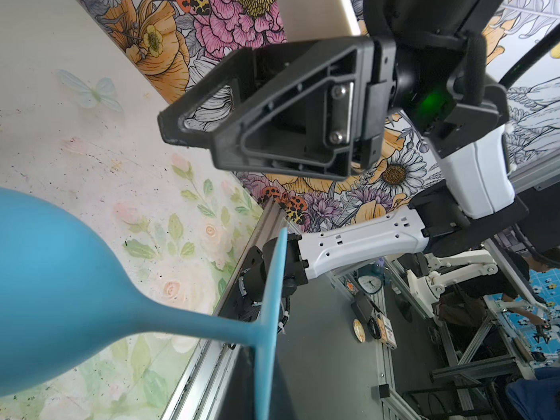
Of the point at column 244, row 356 and the point at column 113, row 77, which has the smaller depth?
[A] the point at column 244, row 356
[B] the point at column 113, row 77
Answer: [A] the point at column 244, row 356
In three-dimensional space, how far apart are the point at column 418, row 76 and the point at column 244, row 356?
[A] 50.7 centimeters
[B] 34.5 centimeters
[C] 23.5 centimeters
[D] 74.4 centimeters
Answer: [C] 23.5 centimeters
How distant is the point at column 57, row 392 from the point at column 45, row 38?
[A] 38.7 centimeters
[B] 55.6 centimeters
Answer: [B] 55.6 centimeters
distance from camera to the point at column 0, row 110?
[A] 52.5 centimeters
[B] 34.6 centimeters
Answer: [B] 34.6 centimeters
